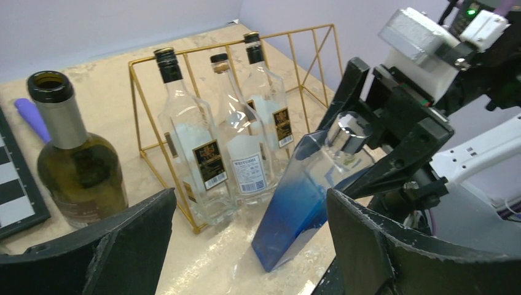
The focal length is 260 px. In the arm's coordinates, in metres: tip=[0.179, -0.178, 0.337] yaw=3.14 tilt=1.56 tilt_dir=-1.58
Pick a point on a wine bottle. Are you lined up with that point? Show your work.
Wine bottle: pixel (80, 175)
Spot straight below the gripper: below the image
Gap right in the image ≈ -0.144 m
Gap up in the image ≈ 0.074 m
Image right, in the arm's axes = (cos(yaw), sin(yaw)) = (cos(3.14), sin(3.14)) = (-1.000, 0.002)
Image up, in the arm's axes = (-sin(yaw), cos(yaw)) = (-0.002, -1.000)
Move = gap right · image right + gap up · image up = -0.144 · (-1.000, 0.002) + 0.074 · (-0.002, -1.000) = (0.144, -0.074) m
Target = tip + move = (0.179, -0.178) + (0.144, -0.074) = (0.323, -0.252) m
Length of the move = √(0.144² + (-0.074)²) = 0.162 m
Lined up (within 0.02 m)? 0.162 ≥ 0.02, so no
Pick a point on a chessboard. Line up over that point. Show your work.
Chessboard: pixel (24, 212)
Spot straight below the gripper: below the image
Gap right in the image ≈ -0.264 m
Gap up in the image ≈ 0.102 m
Image right, in the arm's axes = (cos(yaw), sin(yaw)) = (cos(3.14), sin(3.14)) = (-1.000, 0.002)
Image up, in the arm's axes = (-sin(yaw), cos(yaw)) = (-0.002, -1.000)
Move = gap right · image right + gap up · image up = -0.264 · (-1.000, 0.002) + 0.102 · (-0.002, -1.000) = (0.264, -0.103) m
Target = tip + move = (0.179, -0.178) + (0.264, -0.103) = (0.443, -0.281) m
Length of the move = √(0.264² + (-0.103)²) = 0.283 m
Lined up before moving (within 0.02 m)? 0.283 ≥ 0.02, so no
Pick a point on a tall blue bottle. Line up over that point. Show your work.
Tall blue bottle: pixel (330, 161)
Spot straight below the gripper: below the image
Gap right in the image ≈ 0.084 m
Gap up in the image ≈ 0.072 m
Image right, in the arm's axes = (cos(yaw), sin(yaw)) = (cos(3.14), sin(3.14)) = (-1.000, 0.002)
Image up, in the arm's axes = (-sin(yaw), cos(yaw)) = (-0.002, -1.000)
Move = gap right · image right + gap up · image up = 0.084 · (-1.000, 0.002) + 0.072 · (-0.002, -1.000) = (-0.084, -0.072) m
Target = tip + move = (0.179, -0.178) + (-0.084, -0.072) = (0.095, -0.250) m
Length of the move = √((-0.084)² + (-0.072)²) = 0.111 m
Lined up before moving (within 0.02 m)? 0.111 ≥ 0.02, so no
